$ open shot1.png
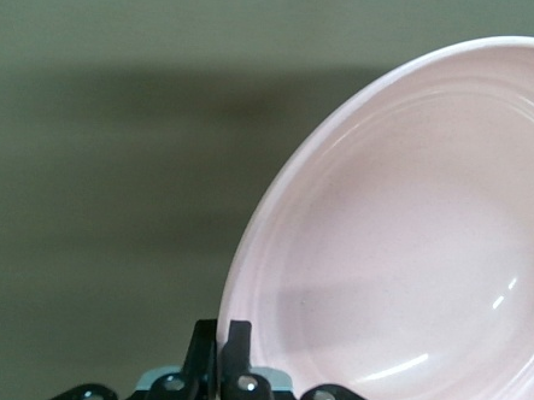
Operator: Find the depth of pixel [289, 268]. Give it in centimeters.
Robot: 15 centimeters
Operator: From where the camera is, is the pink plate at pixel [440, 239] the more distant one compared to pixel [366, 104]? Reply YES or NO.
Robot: YES
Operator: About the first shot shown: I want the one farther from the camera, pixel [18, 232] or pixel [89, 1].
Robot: pixel [18, 232]
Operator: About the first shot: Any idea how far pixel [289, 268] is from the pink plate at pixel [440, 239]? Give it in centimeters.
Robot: 6 centimeters
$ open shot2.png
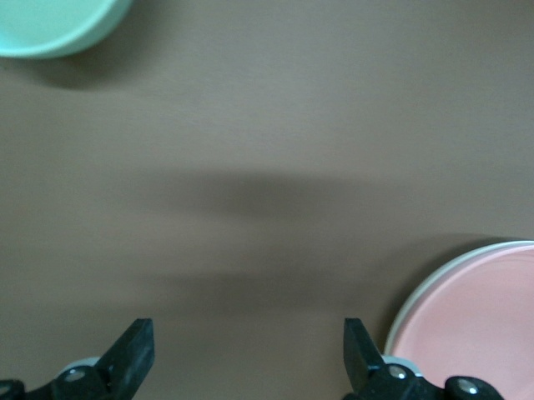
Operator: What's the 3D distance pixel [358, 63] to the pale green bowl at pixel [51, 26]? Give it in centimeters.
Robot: 20 centimeters
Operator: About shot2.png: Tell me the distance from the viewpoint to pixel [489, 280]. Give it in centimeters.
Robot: 25 centimeters
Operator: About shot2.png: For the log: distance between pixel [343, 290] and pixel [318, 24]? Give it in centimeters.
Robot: 20 centimeters
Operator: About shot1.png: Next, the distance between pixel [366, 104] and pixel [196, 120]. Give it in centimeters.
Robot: 17 centimeters
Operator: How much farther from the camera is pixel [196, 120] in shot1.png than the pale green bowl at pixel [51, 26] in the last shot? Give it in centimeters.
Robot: 8 centimeters
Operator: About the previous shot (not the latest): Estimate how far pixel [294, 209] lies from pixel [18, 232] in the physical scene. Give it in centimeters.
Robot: 22 centimeters
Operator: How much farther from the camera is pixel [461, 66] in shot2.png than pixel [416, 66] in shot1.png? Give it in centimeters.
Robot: 10 centimeters
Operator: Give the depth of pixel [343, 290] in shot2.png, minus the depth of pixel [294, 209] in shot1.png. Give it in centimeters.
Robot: 11 centimeters
